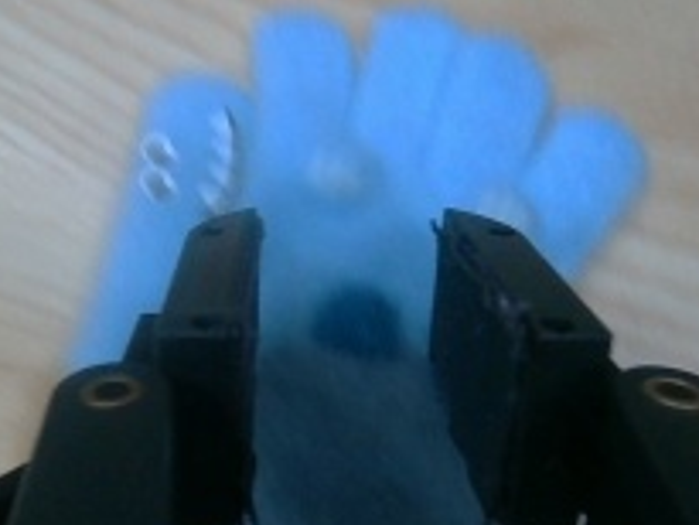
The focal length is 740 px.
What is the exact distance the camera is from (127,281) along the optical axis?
11.6 centimetres

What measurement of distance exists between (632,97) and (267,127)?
7.6 centimetres

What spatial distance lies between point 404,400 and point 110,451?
0.045m

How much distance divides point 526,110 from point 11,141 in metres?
0.096

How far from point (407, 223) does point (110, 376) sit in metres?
0.065

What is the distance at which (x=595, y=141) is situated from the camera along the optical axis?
0.139 m

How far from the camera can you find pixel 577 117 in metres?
0.141

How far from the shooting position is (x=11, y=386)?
113mm

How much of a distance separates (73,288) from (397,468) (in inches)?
2.45

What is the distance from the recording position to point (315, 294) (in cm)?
10.3

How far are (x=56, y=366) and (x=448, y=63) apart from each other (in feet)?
0.294

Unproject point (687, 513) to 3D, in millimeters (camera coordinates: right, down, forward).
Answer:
(25, 19, 59)

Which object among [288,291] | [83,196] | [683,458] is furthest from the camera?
[83,196]

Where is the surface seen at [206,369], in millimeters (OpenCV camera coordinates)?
(-14, 11, 73)

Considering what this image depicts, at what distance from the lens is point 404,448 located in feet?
0.313

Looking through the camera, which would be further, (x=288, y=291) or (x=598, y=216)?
(x=598, y=216)

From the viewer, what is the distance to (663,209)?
14.3 cm

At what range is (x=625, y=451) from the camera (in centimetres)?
6.9

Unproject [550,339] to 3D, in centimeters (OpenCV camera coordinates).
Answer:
(1.9, 0.7, 7.5)

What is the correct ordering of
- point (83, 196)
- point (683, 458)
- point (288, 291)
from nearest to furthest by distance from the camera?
point (683, 458) < point (288, 291) < point (83, 196)

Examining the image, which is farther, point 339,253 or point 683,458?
point 339,253

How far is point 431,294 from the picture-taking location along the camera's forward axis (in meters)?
0.102
